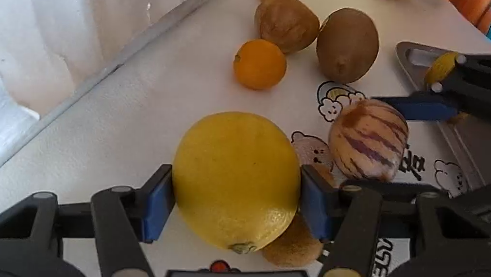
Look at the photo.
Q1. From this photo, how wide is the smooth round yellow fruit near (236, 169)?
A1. I'd say 1.9 inches.

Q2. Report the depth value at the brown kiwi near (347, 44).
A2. Approximately 9.9 inches.

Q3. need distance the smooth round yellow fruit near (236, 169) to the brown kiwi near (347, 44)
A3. Roughly 6.4 inches in a straight line.

